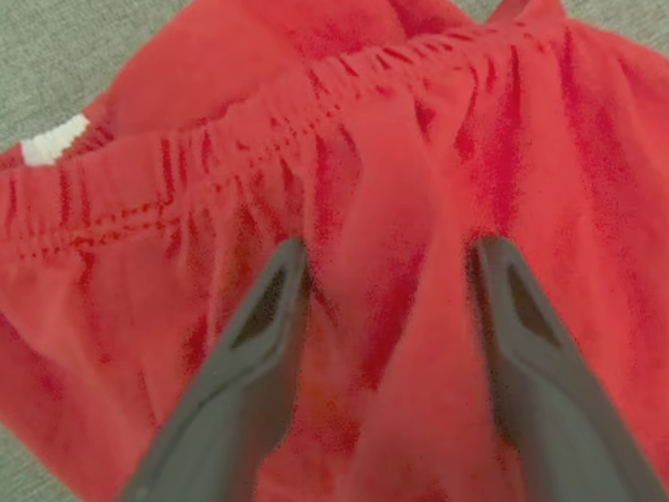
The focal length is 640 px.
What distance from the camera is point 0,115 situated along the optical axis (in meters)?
0.169

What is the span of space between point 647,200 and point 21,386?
0.138 metres

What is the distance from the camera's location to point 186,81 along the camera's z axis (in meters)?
0.149

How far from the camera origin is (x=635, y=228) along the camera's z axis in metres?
0.126

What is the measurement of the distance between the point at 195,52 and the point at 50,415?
0.087 m

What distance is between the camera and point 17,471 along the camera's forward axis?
15.6 cm

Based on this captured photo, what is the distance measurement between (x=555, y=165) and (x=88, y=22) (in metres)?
0.129

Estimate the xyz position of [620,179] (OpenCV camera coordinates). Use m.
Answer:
(0.060, -0.015, 0.128)

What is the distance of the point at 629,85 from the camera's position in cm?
13.2

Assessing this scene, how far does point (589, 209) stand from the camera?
0.419 ft

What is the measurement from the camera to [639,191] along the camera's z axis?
0.126m

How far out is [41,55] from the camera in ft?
0.565

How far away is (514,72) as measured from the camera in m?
0.132

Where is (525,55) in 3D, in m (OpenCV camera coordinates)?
(0.041, -0.042, 0.131)

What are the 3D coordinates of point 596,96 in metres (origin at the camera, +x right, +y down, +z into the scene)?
(0.056, -0.034, 0.131)

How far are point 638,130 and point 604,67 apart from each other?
1.6 centimetres
